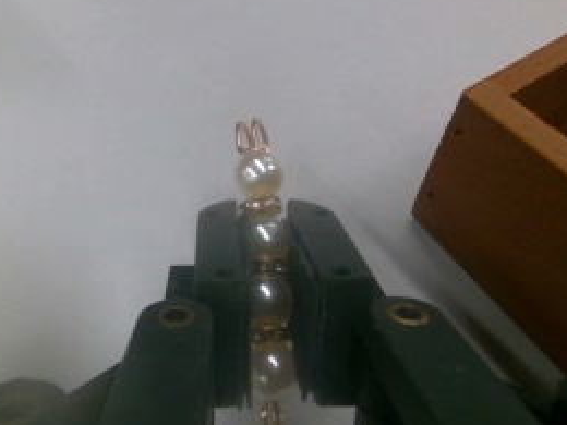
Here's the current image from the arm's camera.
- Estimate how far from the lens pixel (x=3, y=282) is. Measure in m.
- Pixel (x=3, y=282) sits 0.139 metres from the camera.
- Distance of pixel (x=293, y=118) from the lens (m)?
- The distance from the camera to pixel (x=293, y=118) is 0.173 metres.
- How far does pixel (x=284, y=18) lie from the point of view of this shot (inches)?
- Along the camera's viewing axis, pixel (x=284, y=18) is 8.1 inches out.
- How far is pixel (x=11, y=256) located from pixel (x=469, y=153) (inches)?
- Pixel (x=469, y=153) lies at a distance from pixel (x=11, y=256) of about 5.4 inches.
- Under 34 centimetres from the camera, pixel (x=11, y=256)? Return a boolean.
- True
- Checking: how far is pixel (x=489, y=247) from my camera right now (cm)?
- From the lens, pixel (x=489, y=247) is about 12.5 centimetres away.
